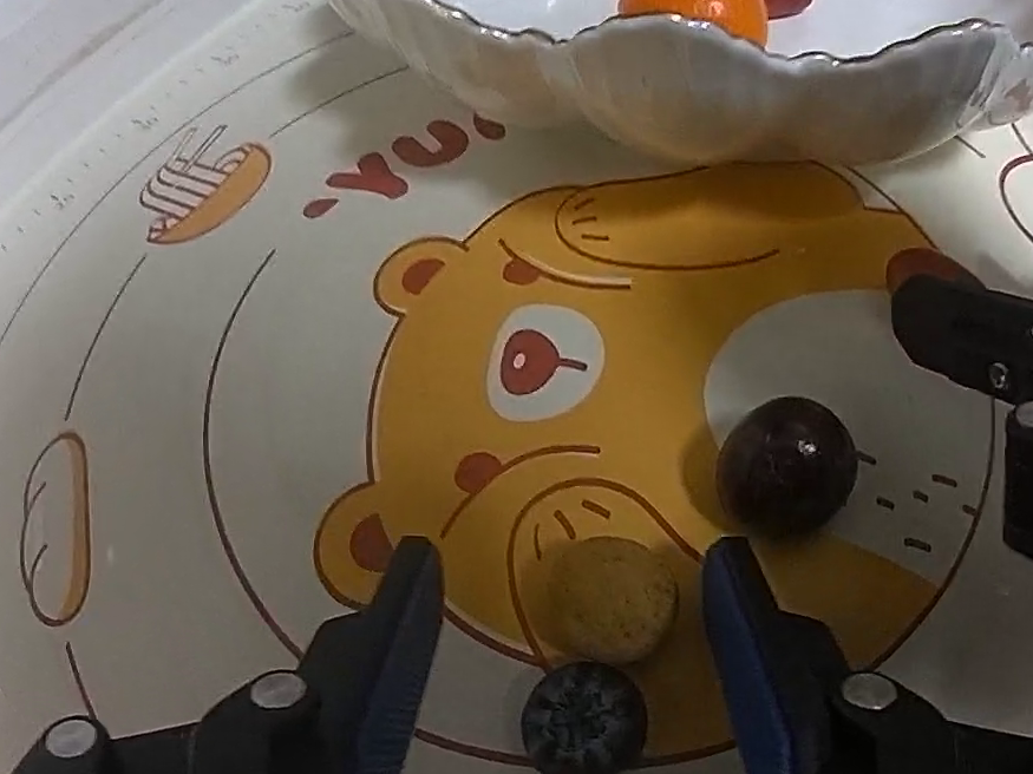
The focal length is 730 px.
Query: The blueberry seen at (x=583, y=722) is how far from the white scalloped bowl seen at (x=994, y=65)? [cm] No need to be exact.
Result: 15 cm
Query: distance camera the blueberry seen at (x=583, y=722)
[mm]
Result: 108 mm
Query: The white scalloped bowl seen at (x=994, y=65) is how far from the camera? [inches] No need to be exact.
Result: 5 in
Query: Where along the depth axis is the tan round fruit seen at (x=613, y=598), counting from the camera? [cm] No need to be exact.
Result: 12 cm
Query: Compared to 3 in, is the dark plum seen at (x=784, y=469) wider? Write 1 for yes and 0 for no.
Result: 0
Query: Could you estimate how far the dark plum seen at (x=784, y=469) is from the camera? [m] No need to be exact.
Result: 0.13 m
